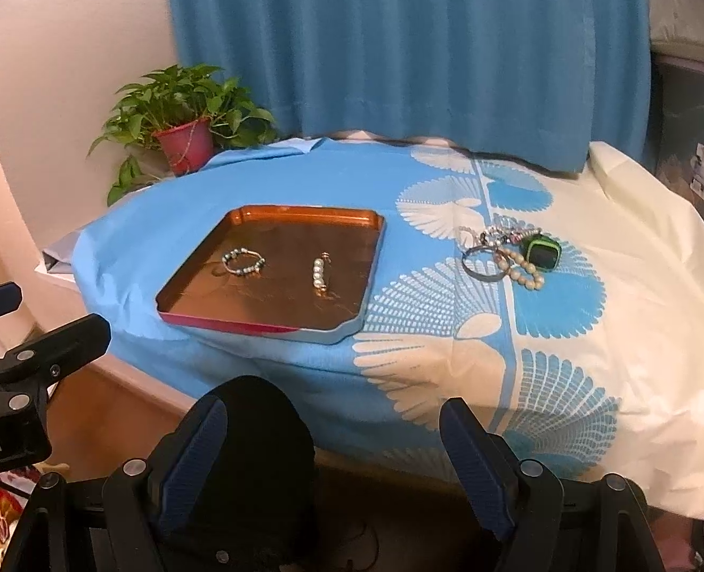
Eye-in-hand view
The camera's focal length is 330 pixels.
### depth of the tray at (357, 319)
about 30.1 centimetres

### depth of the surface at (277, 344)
about 31.0 centimetres

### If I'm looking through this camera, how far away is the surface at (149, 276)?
about 39.8 centimetres

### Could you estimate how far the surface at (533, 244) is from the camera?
about 37.1 centimetres

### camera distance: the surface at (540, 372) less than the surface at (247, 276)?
yes

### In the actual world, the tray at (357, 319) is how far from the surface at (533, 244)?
about 25.1 centimetres

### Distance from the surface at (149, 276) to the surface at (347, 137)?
about 65.5 centimetres

